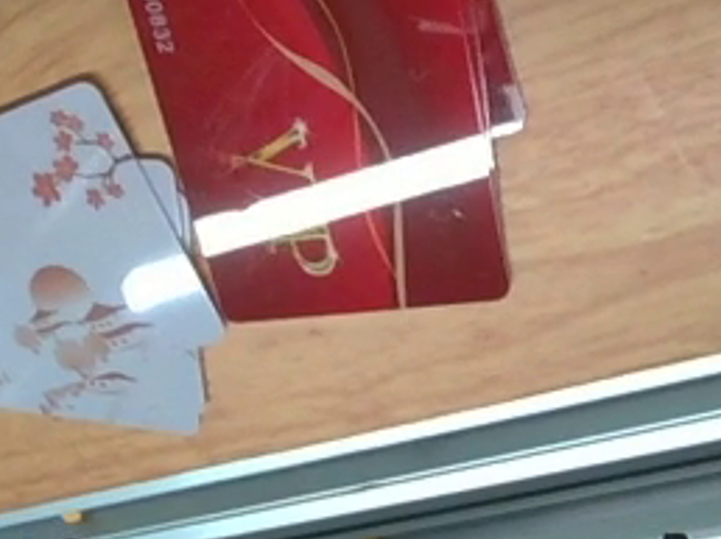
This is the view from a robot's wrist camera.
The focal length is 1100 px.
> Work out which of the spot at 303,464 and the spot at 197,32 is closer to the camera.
spot at 197,32
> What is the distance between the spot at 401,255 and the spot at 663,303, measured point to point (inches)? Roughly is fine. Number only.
2
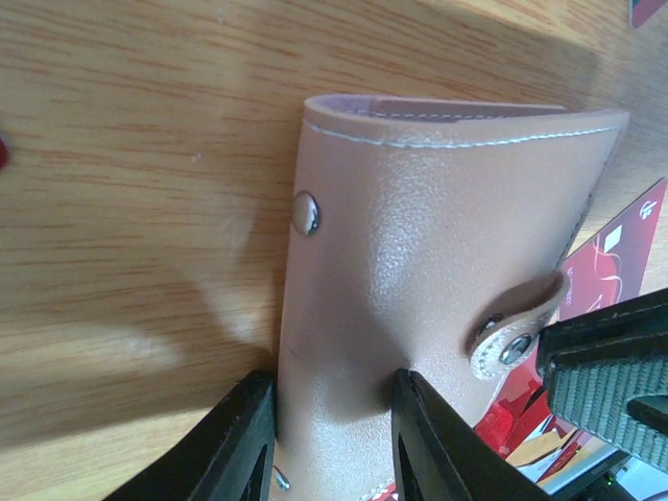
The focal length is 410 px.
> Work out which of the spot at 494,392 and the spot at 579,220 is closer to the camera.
spot at 579,220
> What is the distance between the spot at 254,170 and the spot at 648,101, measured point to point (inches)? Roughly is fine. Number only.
5
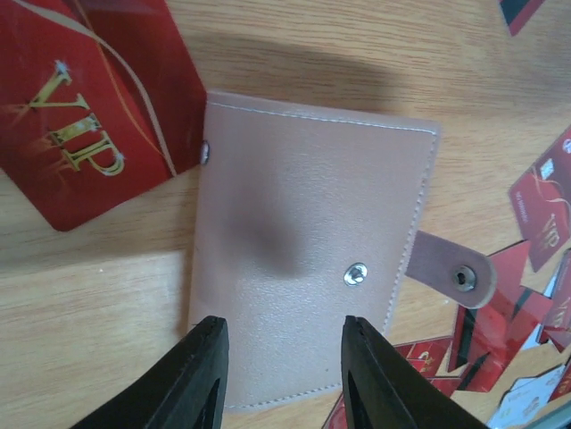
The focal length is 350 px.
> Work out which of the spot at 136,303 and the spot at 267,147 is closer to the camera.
spot at 267,147
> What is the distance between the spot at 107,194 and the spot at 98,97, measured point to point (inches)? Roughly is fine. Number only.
1
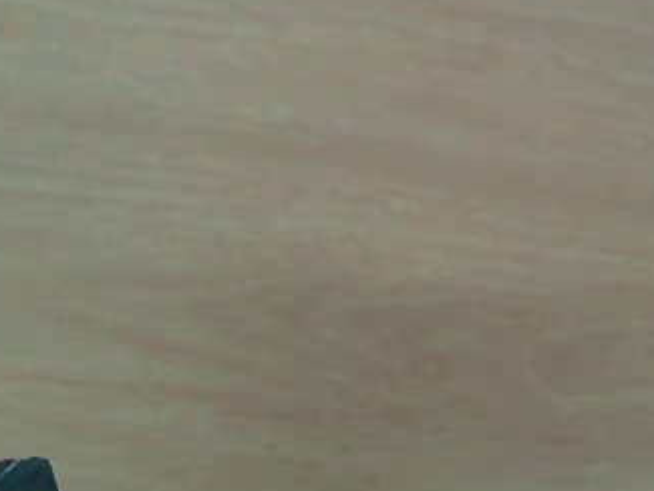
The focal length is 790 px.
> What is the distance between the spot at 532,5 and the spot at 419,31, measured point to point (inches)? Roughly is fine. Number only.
3
